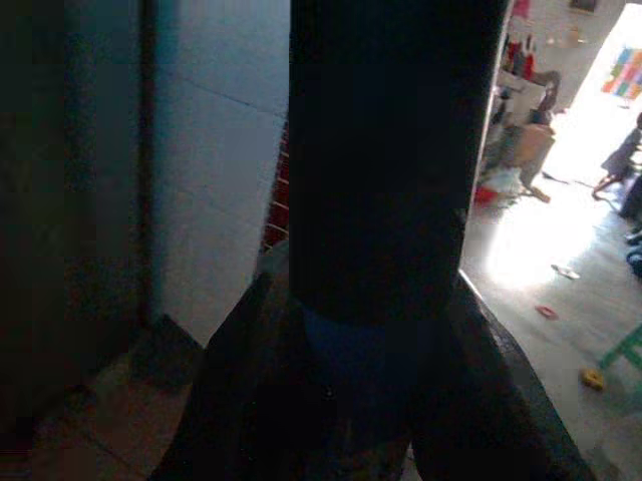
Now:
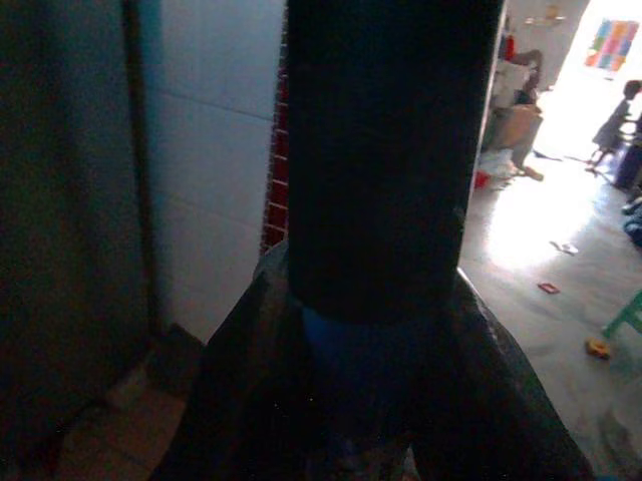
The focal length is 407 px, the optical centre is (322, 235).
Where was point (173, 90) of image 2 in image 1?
[185, 79]
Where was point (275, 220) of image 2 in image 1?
[277, 221]
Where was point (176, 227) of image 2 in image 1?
[175, 219]
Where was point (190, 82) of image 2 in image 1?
[203, 73]
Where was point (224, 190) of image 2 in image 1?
[227, 186]
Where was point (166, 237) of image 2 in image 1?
[164, 228]
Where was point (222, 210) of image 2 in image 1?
[224, 206]
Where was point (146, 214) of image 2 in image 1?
[147, 203]
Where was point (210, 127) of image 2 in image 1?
[219, 120]
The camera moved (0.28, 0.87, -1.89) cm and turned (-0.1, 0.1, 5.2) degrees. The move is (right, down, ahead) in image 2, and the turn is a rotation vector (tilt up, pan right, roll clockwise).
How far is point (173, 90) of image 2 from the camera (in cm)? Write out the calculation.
Same point in image 1: (185, 79)
Lens distortion: small
Corrected for the turn = (185, 79) rotated by (0.1, -0.1, -5.2) degrees = (170, 91)
Shift in x = 170 - 173 = -3 px, too small to triangulate
Depth by eye ≈ 77.8 cm
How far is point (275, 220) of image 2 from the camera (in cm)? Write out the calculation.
Same point in image 1: (277, 221)
Lens distortion: small
Corrected for the turn = (277, 221) rotated by (0.1, -0.1, -5.2) degrees = (275, 224)
Shift in y = 224 - 220 = 4 px, too small to triangulate
Depth by eye ≈ 77.4 cm
